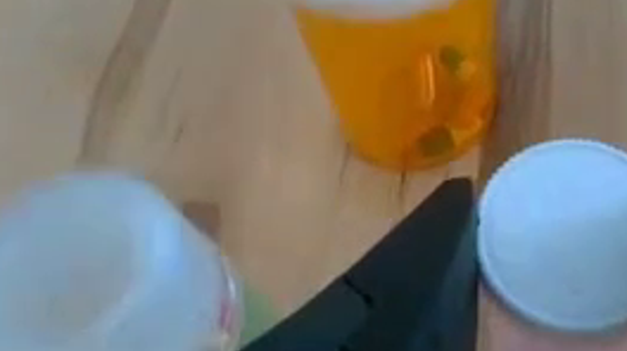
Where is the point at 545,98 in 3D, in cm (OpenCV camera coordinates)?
(5.5, -1.8, 18.0)

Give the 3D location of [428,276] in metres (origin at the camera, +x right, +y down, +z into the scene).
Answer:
(0.011, 0.010, 0.077)

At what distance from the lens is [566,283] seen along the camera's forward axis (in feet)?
0.298

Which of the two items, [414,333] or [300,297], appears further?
[300,297]

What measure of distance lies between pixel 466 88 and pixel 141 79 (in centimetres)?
9.1

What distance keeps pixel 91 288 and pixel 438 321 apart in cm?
5.9

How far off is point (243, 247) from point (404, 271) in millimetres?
106

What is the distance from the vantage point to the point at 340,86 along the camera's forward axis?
0.159m

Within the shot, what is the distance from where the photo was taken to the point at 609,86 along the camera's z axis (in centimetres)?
17.7

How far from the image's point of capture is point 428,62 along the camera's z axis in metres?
0.146

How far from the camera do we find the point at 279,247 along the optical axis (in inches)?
7.03

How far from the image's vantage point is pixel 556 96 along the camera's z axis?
180 mm

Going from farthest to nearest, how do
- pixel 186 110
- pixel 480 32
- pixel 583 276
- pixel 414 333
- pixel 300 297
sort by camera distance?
pixel 186 110
pixel 300 297
pixel 480 32
pixel 583 276
pixel 414 333

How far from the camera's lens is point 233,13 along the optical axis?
0.215 meters

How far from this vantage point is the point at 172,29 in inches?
8.55

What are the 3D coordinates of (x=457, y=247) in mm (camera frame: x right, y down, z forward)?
(16, 8, 84)

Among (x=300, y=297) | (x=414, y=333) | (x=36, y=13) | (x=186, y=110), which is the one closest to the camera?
(x=414, y=333)

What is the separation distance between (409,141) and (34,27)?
0.379 ft

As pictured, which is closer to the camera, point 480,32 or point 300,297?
point 480,32

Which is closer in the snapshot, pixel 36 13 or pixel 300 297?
pixel 300 297

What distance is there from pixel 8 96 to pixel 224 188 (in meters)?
0.067

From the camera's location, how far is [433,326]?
0.230 ft

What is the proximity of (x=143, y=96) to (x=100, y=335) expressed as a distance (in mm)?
105
